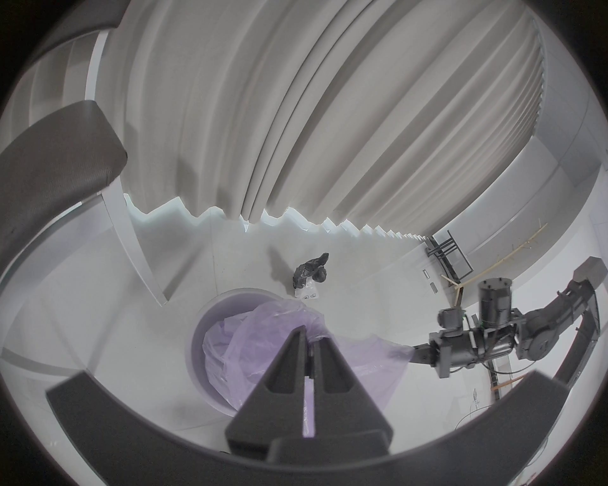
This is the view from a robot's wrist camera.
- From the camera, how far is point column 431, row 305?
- Around 117 cm.
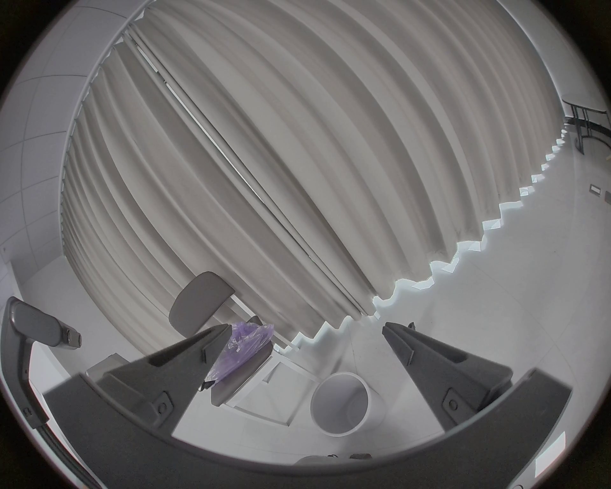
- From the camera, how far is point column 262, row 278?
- Around 88 cm.
